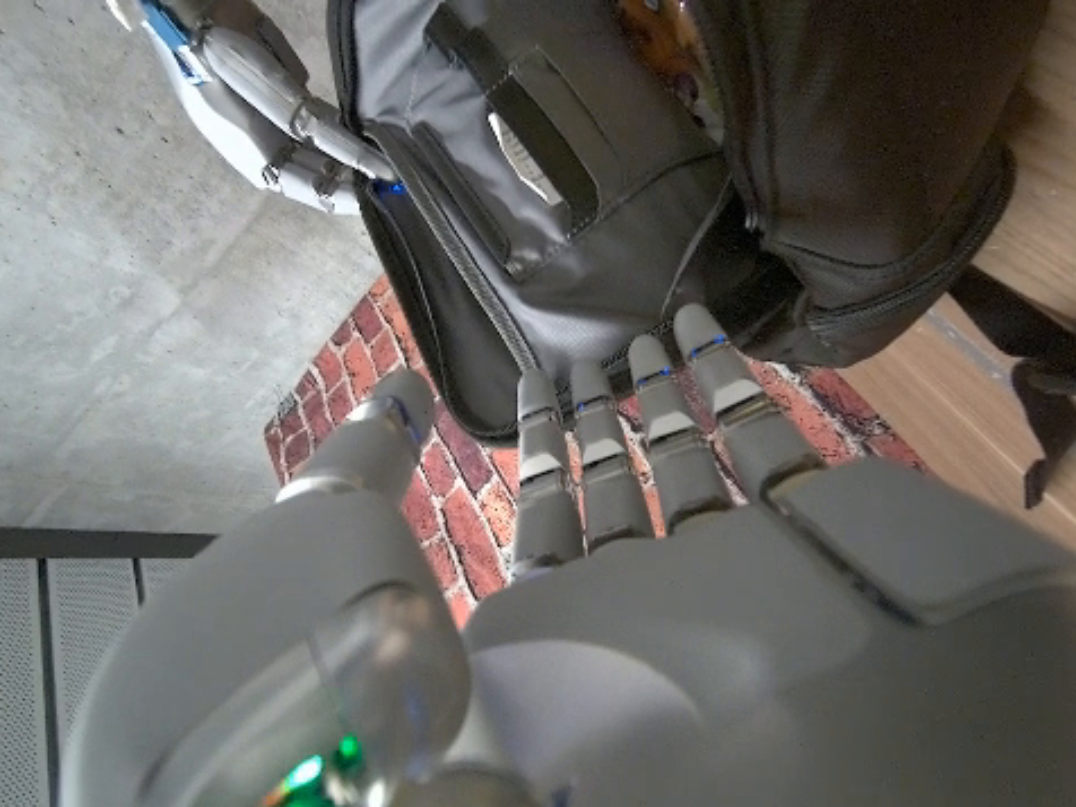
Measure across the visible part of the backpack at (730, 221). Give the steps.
Actual size ≈ 35.6 cm
Edges: (365, 221), (995, 221)
Size in the image = 995 - 365 = 630 px
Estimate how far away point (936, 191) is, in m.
0.165
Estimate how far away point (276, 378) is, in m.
1.300
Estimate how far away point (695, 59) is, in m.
0.285
